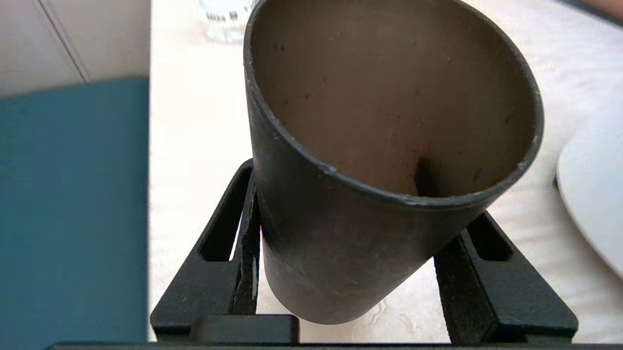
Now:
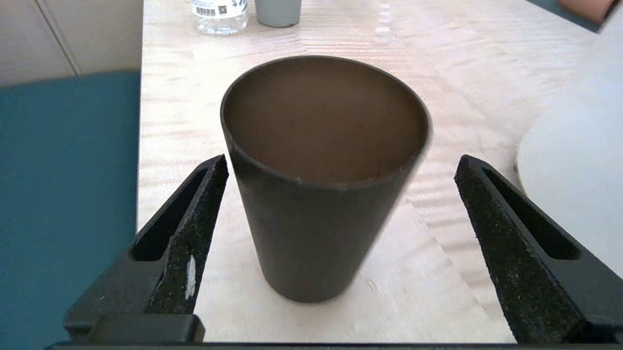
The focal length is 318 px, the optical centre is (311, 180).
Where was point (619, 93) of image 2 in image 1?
out of view
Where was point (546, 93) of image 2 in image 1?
[579, 98]
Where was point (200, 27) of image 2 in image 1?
[210, 32]
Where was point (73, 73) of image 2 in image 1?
[81, 79]
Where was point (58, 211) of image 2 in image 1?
[66, 220]
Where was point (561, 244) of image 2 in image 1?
on the gripper
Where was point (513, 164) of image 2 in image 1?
[553, 179]
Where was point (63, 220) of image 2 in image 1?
[71, 231]
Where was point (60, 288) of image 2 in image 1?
[69, 301]
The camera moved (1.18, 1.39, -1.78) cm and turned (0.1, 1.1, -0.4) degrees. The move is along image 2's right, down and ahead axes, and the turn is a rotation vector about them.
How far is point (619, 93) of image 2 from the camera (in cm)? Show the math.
Match in image 1: out of view, so can't triangulate
Estimated depth ≈ 16.8 cm
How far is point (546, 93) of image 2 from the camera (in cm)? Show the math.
Match in image 1: (579, 98)
Lens distortion: small
Without the rotation = (579, 98) rotated by (-0.1, -1.1, 0.4) degrees = (569, 102)
Shift in x = 569 - 546 = 23 px
Pixels from centre = 569 - 311 = 258 px
Depth = (focal length * move right - pixels from centre * move ahead) / shift = (318 * 1.18 - 258 * (-1.78)) / 23 = (375.24 - (-459.24)) / 23 = 834.48 / 23 = 36.3 cm
